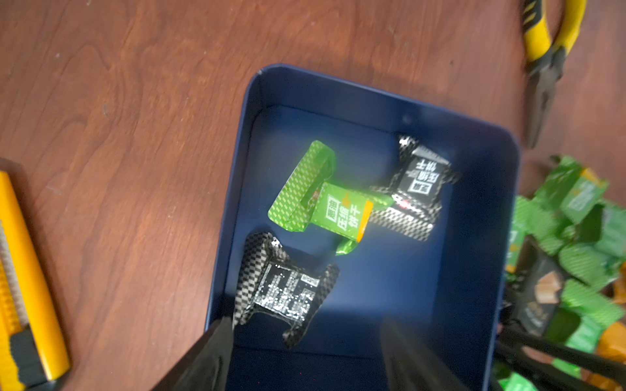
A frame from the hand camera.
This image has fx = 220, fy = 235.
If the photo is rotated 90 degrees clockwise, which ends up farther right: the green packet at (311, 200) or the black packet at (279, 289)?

The green packet.

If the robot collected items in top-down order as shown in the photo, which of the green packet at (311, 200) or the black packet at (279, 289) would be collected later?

The black packet.

